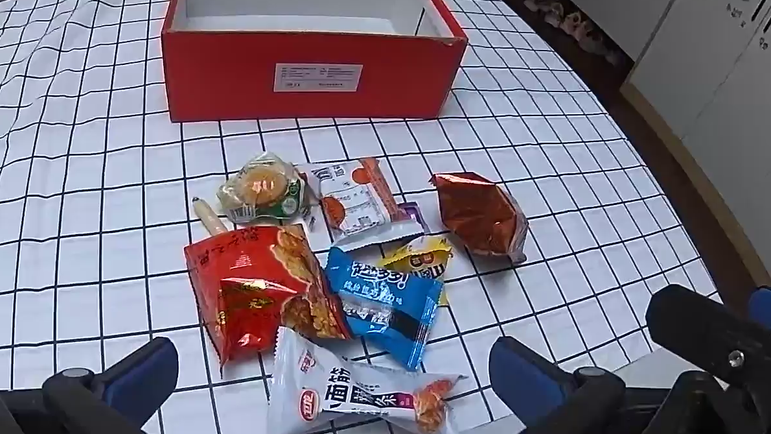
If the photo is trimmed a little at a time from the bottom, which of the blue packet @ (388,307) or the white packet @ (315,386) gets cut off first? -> The white packet
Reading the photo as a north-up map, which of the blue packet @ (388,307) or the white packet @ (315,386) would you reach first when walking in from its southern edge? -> The white packet
